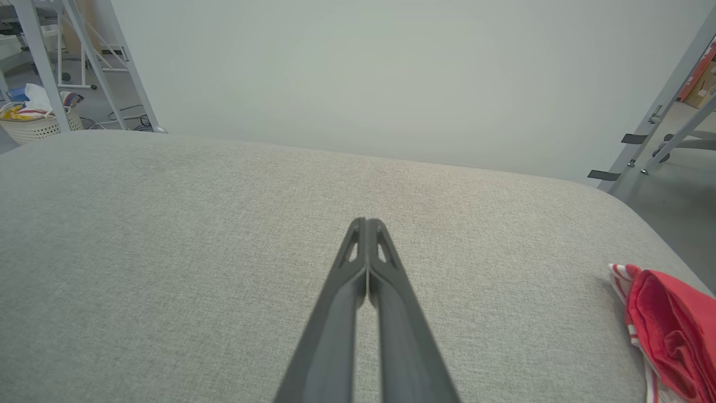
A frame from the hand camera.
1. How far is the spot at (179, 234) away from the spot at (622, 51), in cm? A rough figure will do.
74 centimetres
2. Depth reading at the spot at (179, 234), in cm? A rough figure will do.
29 centimetres
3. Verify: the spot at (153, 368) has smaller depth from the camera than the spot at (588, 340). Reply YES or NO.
YES
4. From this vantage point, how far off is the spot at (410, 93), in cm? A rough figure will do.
58 centimetres
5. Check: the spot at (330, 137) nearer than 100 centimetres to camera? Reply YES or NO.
YES
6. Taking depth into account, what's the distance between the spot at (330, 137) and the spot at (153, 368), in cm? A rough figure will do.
58 centimetres
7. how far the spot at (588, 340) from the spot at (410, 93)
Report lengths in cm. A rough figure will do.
51 centimetres
